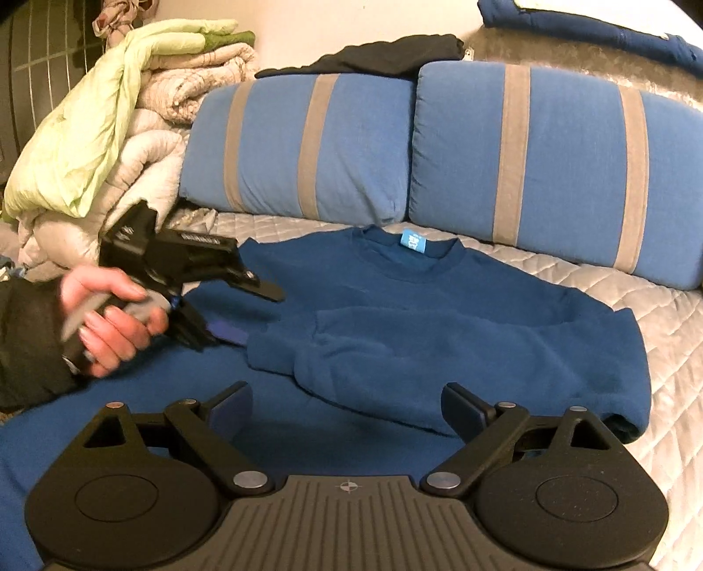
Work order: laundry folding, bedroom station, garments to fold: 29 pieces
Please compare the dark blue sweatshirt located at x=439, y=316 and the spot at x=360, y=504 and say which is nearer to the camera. spot at x=360, y=504
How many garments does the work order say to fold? The work order says to fold 29 pieces.
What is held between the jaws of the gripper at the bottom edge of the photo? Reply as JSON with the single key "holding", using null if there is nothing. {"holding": null}
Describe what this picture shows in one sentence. A dark blue sweatshirt lies partly folded on a bed with cushions and piled bedding behind it, while a hand at the left holds a black gripper near the sweatshirt and another gripper shows at the bottom.
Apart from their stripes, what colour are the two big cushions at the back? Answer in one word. Blue
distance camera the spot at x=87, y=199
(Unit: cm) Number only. 48.6
